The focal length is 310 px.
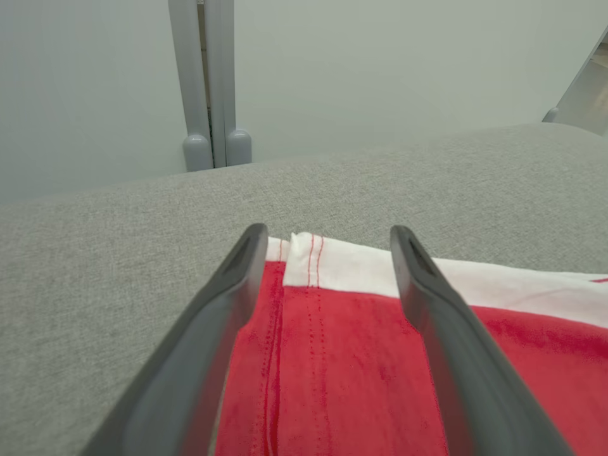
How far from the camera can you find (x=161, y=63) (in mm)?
394

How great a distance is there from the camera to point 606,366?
0.442 feet

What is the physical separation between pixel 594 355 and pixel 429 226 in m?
0.104

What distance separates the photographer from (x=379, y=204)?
21.1cm

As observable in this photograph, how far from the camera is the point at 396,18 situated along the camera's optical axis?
47.7cm

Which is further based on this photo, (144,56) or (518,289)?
(144,56)

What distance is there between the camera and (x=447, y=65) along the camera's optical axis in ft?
1.928

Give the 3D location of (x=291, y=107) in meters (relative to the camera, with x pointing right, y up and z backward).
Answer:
(-0.022, 0.204, -0.518)

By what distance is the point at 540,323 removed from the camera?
14.2 centimetres

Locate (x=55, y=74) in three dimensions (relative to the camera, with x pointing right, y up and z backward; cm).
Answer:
(-29.1, 18.0, -35.6)

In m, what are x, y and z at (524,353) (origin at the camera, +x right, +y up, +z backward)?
(0.100, -0.057, -0.135)

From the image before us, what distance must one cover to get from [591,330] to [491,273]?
0.179 ft

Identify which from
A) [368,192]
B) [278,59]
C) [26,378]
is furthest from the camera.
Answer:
[278,59]

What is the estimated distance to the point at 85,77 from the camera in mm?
371

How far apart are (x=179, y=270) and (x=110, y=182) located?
1.338ft

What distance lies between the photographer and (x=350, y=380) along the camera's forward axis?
0.376 feet

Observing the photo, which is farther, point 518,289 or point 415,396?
point 518,289

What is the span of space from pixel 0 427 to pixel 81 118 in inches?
16.20

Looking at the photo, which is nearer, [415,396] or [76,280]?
[415,396]

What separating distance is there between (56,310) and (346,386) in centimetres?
12.3

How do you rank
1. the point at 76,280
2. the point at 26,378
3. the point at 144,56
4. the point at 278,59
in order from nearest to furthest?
the point at 26,378 < the point at 76,280 < the point at 144,56 < the point at 278,59

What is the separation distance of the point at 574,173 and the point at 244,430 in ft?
1.217

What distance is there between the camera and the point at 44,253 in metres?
0.153
